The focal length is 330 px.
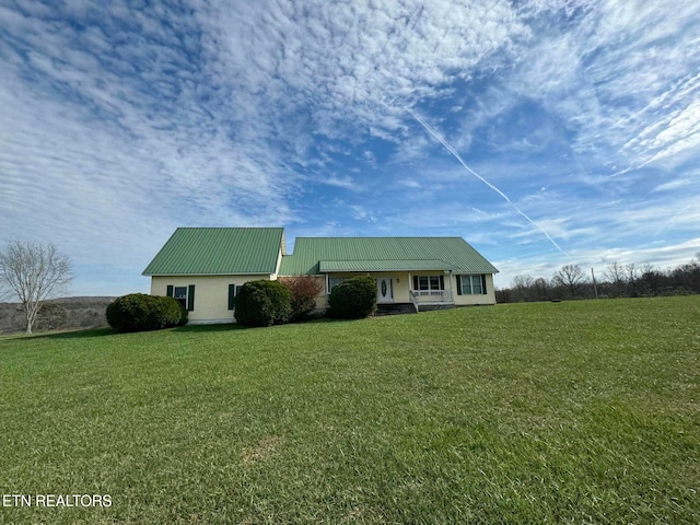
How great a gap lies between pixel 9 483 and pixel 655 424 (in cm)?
688

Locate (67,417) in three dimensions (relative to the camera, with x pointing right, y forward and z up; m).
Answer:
(-4.32, 5.06, -2.37)

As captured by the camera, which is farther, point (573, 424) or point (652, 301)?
point (652, 301)

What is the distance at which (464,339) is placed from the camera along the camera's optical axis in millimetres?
9398

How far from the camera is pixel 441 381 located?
5.83 meters

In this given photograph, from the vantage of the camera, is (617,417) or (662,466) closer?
(662,466)

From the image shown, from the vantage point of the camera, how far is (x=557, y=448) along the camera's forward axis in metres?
3.38

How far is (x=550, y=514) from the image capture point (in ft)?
8.16

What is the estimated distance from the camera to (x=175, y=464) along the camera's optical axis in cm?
348

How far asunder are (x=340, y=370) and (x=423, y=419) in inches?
114

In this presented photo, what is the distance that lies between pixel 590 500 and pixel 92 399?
728 cm

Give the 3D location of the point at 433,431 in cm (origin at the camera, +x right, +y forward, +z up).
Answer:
(99, 392, -200)

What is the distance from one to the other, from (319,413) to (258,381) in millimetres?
2280

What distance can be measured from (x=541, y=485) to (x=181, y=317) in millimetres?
18919

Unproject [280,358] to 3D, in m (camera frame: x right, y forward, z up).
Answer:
(-1.77, 8.41, -2.43)

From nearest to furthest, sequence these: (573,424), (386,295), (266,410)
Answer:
1. (573,424)
2. (266,410)
3. (386,295)

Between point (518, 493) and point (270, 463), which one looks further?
point (270, 463)

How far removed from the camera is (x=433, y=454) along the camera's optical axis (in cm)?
340

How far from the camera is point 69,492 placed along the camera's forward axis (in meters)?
3.10

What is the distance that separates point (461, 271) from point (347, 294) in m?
9.81

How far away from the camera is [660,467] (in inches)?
118

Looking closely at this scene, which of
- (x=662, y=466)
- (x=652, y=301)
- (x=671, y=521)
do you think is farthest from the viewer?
(x=652, y=301)

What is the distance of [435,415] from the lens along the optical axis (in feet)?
14.4
